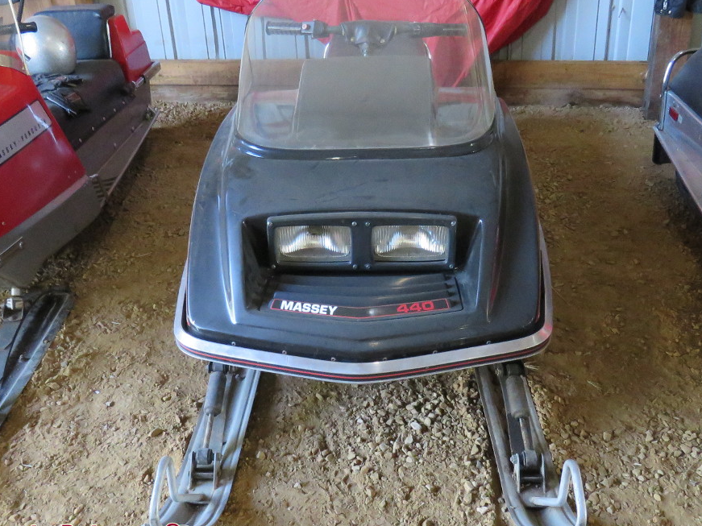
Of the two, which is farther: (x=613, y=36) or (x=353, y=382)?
(x=613, y=36)

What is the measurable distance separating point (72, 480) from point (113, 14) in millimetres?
2992

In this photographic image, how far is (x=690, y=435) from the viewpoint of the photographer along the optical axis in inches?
79.2

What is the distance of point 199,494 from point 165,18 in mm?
4177

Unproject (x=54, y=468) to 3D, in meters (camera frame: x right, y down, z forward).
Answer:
(-0.92, 0.64, 2.02)

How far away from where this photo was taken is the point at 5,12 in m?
2.72

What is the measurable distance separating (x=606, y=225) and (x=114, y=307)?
7.77 feet

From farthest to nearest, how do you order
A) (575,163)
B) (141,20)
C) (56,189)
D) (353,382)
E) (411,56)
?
(141,20), (575,163), (56,189), (411,56), (353,382)

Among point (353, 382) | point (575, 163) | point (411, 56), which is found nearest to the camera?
point (353, 382)

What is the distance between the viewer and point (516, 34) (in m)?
4.58

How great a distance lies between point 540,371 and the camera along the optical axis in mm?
2283

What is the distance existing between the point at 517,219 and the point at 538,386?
24.8 inches

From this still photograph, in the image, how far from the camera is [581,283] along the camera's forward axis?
2779 millimetres

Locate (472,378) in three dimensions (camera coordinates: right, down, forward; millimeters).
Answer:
(427, 404, 2255)

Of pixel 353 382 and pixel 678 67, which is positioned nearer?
pixel 353 382

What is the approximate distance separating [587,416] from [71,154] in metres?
2.40

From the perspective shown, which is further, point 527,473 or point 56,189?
point 56,189

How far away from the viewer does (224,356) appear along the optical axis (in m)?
1.79

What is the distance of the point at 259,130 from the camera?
7.09 ft

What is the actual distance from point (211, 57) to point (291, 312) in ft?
12.6

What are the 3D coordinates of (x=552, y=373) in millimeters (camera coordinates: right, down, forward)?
(715, 392, 2274)

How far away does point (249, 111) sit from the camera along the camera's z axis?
226 centimetres

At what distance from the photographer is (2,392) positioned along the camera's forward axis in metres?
2.30
